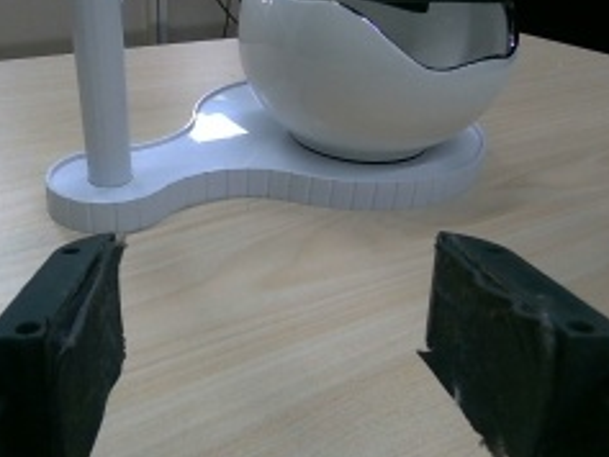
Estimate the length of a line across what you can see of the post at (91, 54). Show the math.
Physical size ≈ 1.8 cm
Endpoints: (75, 56), (121, 52)
Apparent size = √((121 − 75)² + (56 − 52)²) = 46 px
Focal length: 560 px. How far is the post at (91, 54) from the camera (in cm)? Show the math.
Distance from the camera = focal length × physical size / apparent size = 560 × 1.8 / 46 = 21.9 cm
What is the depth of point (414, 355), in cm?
18.2
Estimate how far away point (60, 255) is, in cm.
9.2
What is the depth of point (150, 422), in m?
0.155
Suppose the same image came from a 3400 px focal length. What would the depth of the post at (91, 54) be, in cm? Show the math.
Distance from the camera = focal length × physical size / apparent size = 3400 × 1.8 / 46 = 133.0 cm
